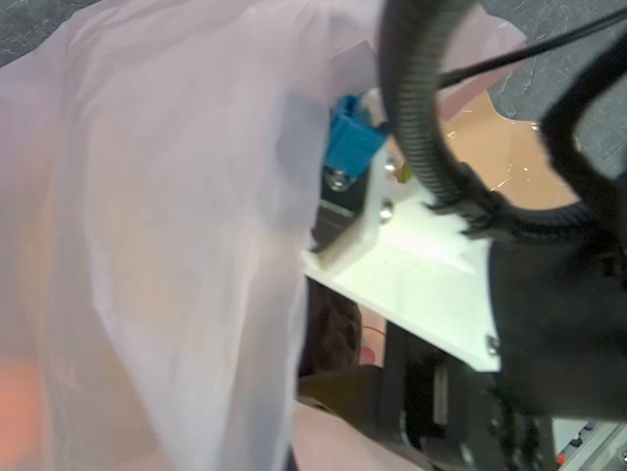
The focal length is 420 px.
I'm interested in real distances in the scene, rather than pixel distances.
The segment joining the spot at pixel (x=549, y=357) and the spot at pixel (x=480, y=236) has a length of 36 mm.
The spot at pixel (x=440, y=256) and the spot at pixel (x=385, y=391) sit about 45 mm from each other.
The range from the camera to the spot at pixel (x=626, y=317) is 126 mm.
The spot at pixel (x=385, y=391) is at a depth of 150 mm.
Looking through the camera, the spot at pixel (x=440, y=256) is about 148 mm away.
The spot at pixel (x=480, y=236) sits 147 mm from the camera.
